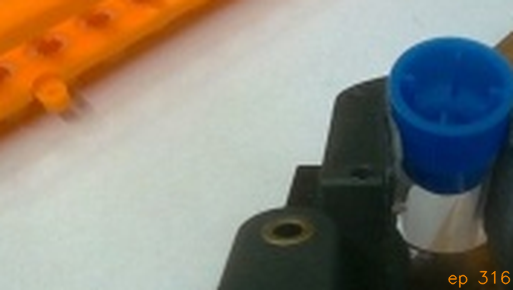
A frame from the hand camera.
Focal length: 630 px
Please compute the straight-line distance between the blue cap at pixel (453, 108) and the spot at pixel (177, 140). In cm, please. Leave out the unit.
17.3
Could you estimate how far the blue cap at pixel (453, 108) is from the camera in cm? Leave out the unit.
8.7
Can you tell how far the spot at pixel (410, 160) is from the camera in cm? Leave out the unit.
8.4
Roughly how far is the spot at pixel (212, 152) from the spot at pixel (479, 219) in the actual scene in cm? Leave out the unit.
16.0
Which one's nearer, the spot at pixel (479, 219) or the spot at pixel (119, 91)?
spot at pixel (479, 219)
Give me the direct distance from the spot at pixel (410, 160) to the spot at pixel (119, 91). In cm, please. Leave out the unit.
20.7
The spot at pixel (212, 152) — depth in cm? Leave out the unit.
24.4
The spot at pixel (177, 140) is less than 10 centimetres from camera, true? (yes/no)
no
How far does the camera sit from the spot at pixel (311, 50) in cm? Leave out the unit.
27.3
